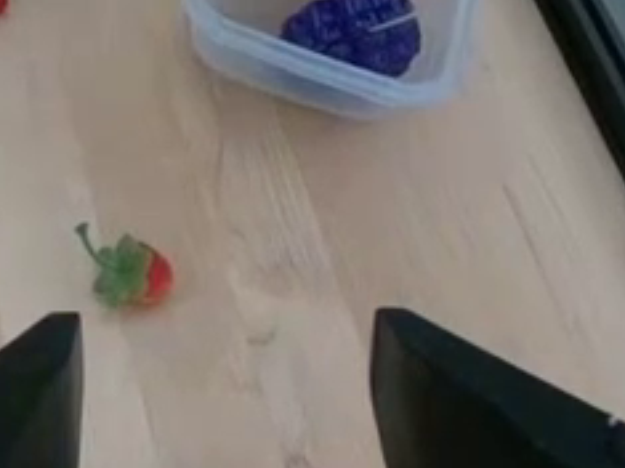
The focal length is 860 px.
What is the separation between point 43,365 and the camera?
0.277 ft

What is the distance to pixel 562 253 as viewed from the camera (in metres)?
0.413

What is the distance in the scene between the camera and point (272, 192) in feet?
1.230

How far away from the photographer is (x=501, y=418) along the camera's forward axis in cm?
7.9

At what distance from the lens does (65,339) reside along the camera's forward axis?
93 mm

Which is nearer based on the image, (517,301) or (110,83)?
(110,83)

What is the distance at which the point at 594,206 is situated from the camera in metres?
0.430

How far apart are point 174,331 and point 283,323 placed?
0.046 metres

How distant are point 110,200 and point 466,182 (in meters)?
0.164

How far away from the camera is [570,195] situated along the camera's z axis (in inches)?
16.82

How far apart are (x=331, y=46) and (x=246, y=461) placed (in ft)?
0.565

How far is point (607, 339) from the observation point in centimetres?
40.4

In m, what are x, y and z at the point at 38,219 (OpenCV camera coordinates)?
(-0.110, -0.006, 0.333)

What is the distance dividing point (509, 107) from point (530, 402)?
368 mm

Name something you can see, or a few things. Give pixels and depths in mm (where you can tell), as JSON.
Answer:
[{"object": "small strawberry", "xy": [131, 272], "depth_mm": 326}, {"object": "clear tupperware", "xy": [224, 3]}]

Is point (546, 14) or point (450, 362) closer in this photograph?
point (450, 362)

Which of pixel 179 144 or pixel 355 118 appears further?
pixel 355 118

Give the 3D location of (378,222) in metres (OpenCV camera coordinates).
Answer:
(0.026, -0.006, 0.388)
